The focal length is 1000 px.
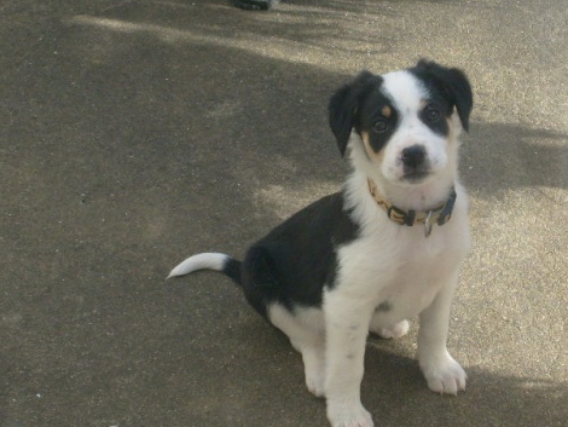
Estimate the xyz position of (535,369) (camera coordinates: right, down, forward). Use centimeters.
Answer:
(83, 51, 323)

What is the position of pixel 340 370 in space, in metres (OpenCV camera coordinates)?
(0.17, 0.47, 2.96)

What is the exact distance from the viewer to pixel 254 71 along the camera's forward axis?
4.45 metres

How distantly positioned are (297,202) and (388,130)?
3.73ft

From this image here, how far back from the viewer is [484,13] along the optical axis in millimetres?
4795

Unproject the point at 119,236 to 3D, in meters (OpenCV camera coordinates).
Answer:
(-0.60, 0.08, 3.70)

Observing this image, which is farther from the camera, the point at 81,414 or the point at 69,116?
the point at 69,116

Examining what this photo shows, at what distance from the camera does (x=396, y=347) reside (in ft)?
11.1

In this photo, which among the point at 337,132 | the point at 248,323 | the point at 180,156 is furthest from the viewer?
the point at 180,156

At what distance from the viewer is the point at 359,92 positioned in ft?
9.20

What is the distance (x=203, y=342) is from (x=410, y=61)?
1.82m

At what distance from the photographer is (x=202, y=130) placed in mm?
4156

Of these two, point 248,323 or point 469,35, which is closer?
point 248,323

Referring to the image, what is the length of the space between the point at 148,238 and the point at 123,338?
47cm

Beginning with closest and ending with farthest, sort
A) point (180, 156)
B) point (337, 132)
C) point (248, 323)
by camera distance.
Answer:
point (337, 132) → point (248, 323) → point (180, 156)

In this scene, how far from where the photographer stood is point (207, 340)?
3347 mm

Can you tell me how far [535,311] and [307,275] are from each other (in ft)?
3.01

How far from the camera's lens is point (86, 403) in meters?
3.14

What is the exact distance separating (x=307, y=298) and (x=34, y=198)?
1345 mm

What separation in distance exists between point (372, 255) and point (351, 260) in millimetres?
67

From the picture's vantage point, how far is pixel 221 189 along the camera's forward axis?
153 inches

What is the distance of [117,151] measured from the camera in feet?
13.3
